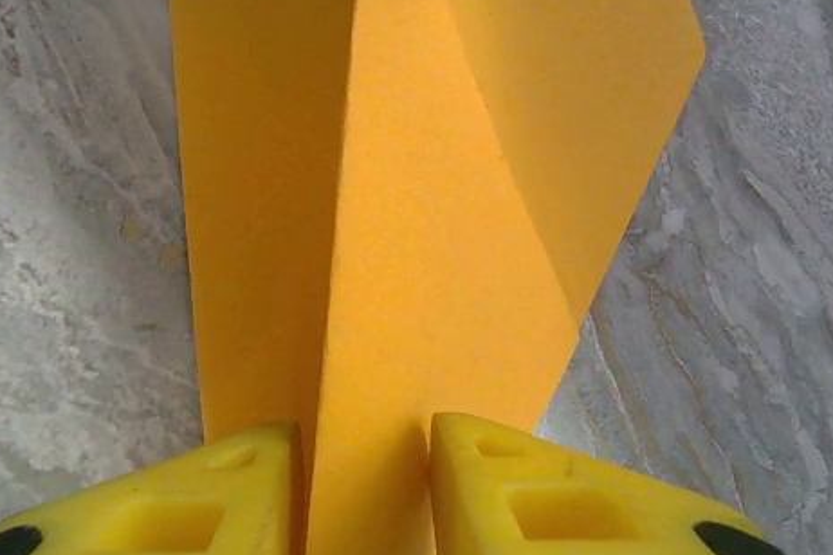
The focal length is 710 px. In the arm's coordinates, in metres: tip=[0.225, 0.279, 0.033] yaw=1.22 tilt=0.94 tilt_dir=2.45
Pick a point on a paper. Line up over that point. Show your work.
Paper: at (503, 114)
Where the gripper would land: (369, 452)
Error right in the image ~ 0.019 m
Error up in the image ~ 0.048 m
Image right, in the arm's axes = (cos(yaw), sin(yaw)) = (cos(1.22), sin(1.22)) = (0.344, 0.939)
Image up, in the arm's axes = (-sin(yaw), cos(yaw)) = (-0.939, 0.344)
Move = error right * image right + error up * image up = 0.019 * (0.344, 0.939) + 0.048 * (-0.939, 0.344) = (-0.039, 0.034) m
New position = tip + move = (0.225, 0.279) + (-0.039, 0.034) = (0.186, 0.313) m
Length of the move = sqrt((-0.039)**2 + 0.034**2) = 0.052 m
Already lined up (within 0.02 m)? 0.052 >= 0.02, so no
